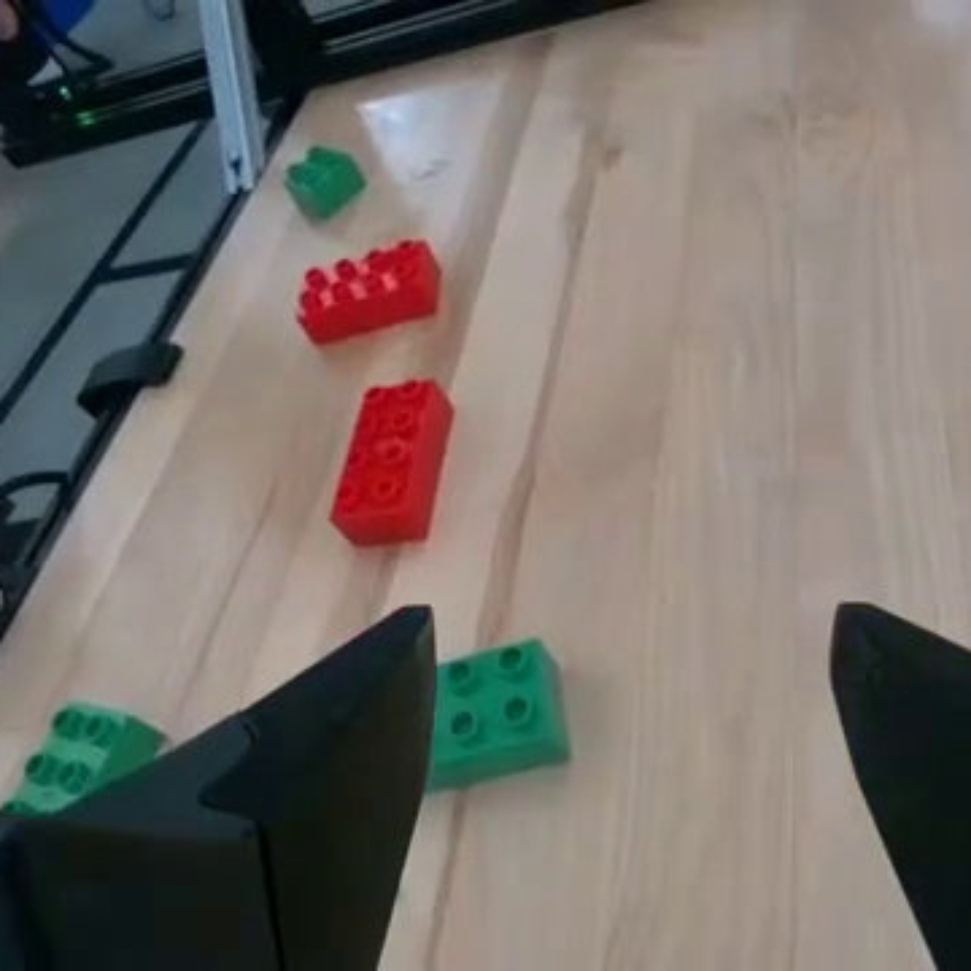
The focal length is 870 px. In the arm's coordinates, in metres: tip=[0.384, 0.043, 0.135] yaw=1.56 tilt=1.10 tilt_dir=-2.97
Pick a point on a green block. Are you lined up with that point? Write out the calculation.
Green block: pixel (497, 686)
Where the gripper would land if lowered straight down: (778, 922)
Error right in the picture ≈ -0.067 m
Error up in the picture ≈ 0.064 m
Picture right, in the arm's axes = (cos(yaw), sin(yaw)) = (cos(1.56), sin(1.56)) = (0.011, 1.000)
Picture up, in the arm's axes = (-sin(yaw), cos(yaw)) = (-1.000, 0.011)
Move = error right × picture right + error up × picture up = -0.067 × (0.011, 1.000) + 0.064 × (-1.000, 0.011) = (-0.065, -0.066) m
Goal = tip + move = (0.384, 0.043) + (-0.065, -0.066) = (0.319, -0.023) m
Distance to move = √((-0.065)² + (-0.066)²) = 0.093 m
Lined up (within 0.02 m)? 0.093 ≥ 0.02, so no
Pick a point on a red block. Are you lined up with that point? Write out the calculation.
Red block: pixel (389, 484)
Where the gripper would land if lowered straight down: (778, 922)
Error right in the picture ≈ -0.110 m
Error up in the picture ≈ 0.149 m
Picture right, in the arm's axes = (cos(yaw), sin(yaw)) = (cos(1.56), sin(1.56)) = (0.011, 1.000)
Picture up, in the arm's axes = (-sin(yaw), cos(yaw)) = (-1.000, 0.011)
Move = error right × picture right + error up × picture up = -0.110 × (0.011, 1.000) + 0.149 × (-1.000, 0.011) = (-0.150, -0.108) m
Goal = tip + move = (0.384, 0.043) + (-0.150, -0.108) = (0.234, -0.065) m
Distance to move = √((-0.150)² + (-0.108)²) = 0.185 m
Lined up (within 0.02 m)? 0.185 ≥ 0.02, so no
